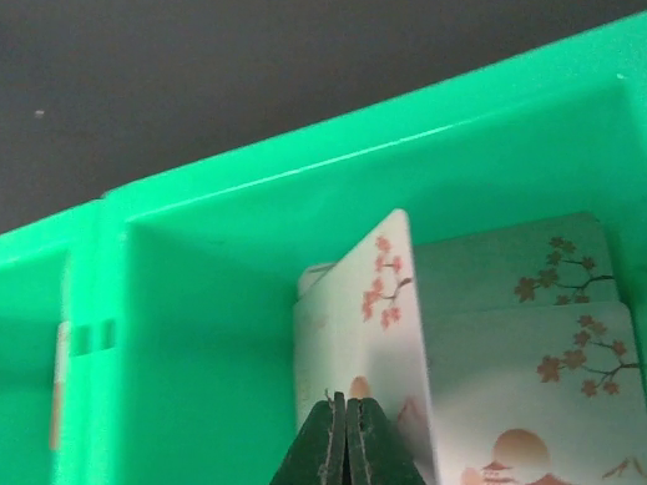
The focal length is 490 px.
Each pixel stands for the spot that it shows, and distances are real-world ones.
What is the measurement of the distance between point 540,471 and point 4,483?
19.4cm

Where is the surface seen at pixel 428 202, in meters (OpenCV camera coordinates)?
(0.024, -0.009, 0.110)

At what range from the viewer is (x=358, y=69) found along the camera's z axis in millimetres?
194

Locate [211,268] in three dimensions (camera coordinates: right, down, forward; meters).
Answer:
(-0.030, 0.007, 0.132)

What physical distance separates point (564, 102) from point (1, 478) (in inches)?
8.87

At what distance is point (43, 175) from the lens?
27.8cm

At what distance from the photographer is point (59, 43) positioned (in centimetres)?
30.6

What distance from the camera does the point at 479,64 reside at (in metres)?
0.17

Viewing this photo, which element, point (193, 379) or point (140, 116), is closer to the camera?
point (193, 379)

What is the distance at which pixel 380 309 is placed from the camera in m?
0.10

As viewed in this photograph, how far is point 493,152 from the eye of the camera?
0.290ft

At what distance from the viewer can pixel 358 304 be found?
11.1cm

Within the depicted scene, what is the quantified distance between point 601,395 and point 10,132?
0.34 metres

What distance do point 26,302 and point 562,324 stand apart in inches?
6.75

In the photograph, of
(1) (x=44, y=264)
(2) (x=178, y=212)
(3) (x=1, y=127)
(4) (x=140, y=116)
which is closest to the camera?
(2) (x=178, y=212)

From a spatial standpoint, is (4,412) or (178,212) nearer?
(178,212)

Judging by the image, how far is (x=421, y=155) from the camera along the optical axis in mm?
88

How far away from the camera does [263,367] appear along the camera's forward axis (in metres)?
0.14

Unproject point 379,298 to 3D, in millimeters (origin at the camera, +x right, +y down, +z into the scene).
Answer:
(11, 11, 99)

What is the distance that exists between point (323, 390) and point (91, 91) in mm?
230

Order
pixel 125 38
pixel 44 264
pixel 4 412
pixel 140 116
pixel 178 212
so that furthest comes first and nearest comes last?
pixel 125 38
pixel 140 116
pixel 4 412
pixel 44 264
pixel 178 212

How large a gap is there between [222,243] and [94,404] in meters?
0.05

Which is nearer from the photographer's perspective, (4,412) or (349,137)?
(349,137)
